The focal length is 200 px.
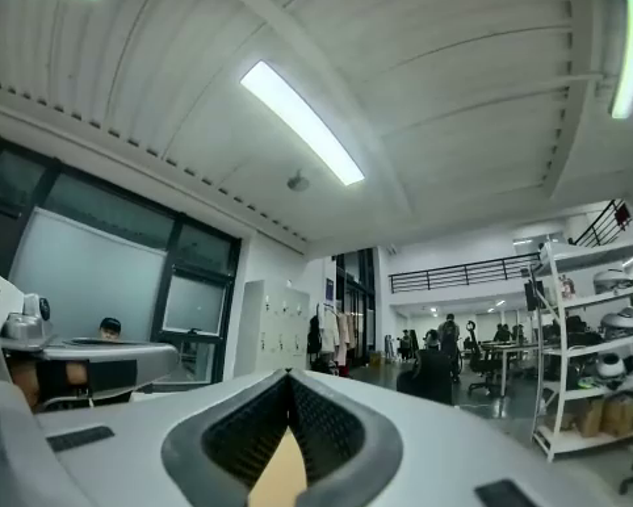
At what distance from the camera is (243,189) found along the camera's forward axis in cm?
231.5

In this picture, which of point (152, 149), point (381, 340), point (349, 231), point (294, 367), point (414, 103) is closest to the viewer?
point (414, 103)

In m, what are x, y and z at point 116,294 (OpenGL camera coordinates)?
(-2.065, -0.390, -1.435)

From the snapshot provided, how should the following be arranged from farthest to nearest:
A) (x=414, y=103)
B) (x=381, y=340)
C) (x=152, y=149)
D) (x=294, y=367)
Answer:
(x=381, y=340)
(x=294, y=367)
(x=152, y=149)
(x=414, y=103)

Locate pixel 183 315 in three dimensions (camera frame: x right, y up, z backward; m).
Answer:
(-1.579, -0.730, -1.980)

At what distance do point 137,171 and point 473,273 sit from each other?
267.88 inches

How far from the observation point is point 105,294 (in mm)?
1345

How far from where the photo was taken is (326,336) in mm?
3158

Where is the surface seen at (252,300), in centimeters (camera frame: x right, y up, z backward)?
(-74.3, -54.5, -220.8)

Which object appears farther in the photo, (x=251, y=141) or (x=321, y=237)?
(x=321, y=237)

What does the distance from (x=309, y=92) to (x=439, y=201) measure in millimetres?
1982

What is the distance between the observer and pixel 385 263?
609.7cm

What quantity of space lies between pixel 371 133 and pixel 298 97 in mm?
650

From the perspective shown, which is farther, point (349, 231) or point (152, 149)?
point (349, 231)

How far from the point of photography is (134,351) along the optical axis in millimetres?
95

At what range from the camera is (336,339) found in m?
3.21

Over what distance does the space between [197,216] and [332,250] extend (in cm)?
211.6

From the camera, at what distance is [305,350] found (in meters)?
2.52

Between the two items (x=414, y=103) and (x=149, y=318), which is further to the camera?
(x=149, y=318)

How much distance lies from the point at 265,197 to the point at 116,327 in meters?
2.14

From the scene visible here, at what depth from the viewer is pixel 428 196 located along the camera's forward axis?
2.29 m

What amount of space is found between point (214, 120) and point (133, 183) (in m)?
1.19

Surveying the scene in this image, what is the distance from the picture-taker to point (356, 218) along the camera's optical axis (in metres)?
2.88
